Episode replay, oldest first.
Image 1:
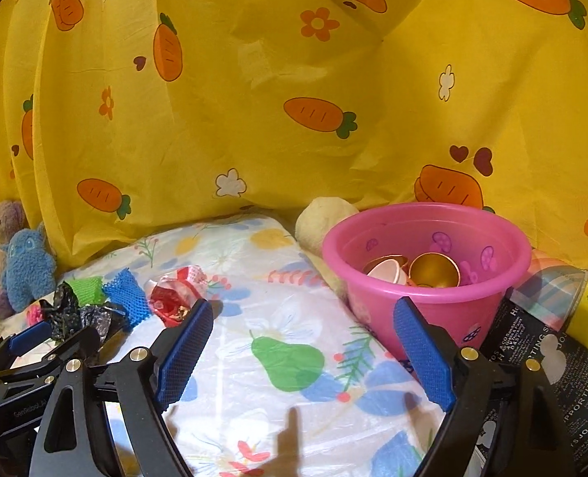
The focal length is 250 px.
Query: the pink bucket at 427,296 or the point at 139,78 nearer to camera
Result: pink bucket at 427,296
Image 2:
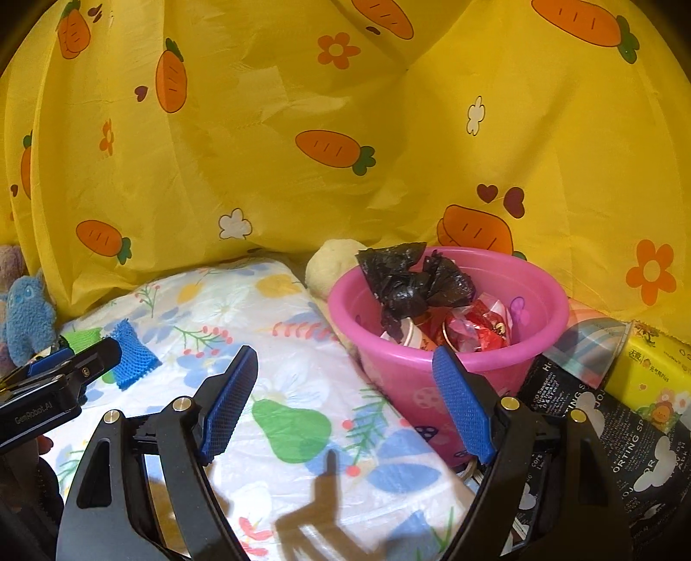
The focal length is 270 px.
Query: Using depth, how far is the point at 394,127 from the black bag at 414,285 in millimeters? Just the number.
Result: 397
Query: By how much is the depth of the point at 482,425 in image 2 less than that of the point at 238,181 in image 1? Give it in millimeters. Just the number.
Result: 425
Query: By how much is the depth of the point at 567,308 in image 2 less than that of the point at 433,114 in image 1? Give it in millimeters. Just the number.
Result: 215
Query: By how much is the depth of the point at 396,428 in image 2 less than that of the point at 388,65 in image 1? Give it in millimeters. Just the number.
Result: 253
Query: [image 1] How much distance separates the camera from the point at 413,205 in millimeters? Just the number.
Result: 349
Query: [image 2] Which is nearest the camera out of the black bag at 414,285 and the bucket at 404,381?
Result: bucket
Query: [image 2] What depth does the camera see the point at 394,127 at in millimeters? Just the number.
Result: 491
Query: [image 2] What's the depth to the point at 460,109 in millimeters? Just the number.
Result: 359
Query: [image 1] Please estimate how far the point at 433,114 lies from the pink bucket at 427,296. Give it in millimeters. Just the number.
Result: 392
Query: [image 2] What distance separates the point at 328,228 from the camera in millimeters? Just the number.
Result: 565
